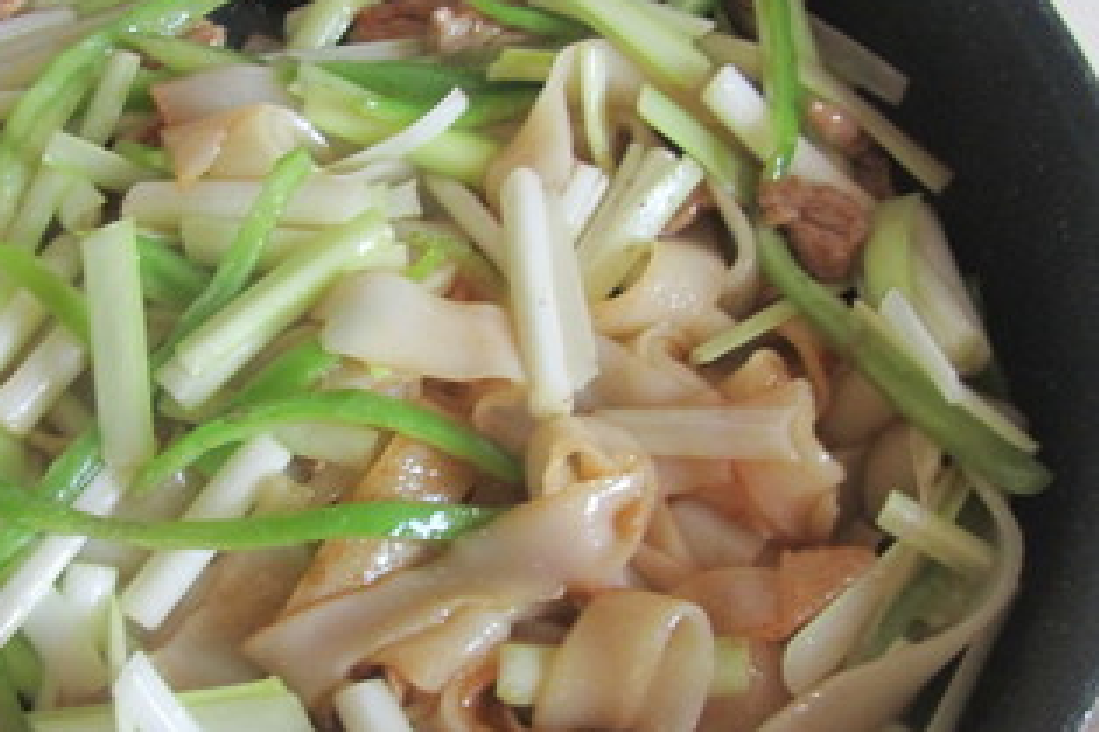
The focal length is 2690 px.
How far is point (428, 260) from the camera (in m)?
0.452
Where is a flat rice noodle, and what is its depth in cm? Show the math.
Location: (484, 562)
Opposite edges: (271, 670), (649, 474)
Size in pixels = sqrt((649 - 271)^2 + (670 - 474)^2) = 426 px
Physical size ≈ 6.7 cm
Distance = focal length * physical size / size in pixels = 2690 * 6.7 / 426 = 42.3 cm
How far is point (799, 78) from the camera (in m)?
0.469
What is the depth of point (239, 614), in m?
0.435
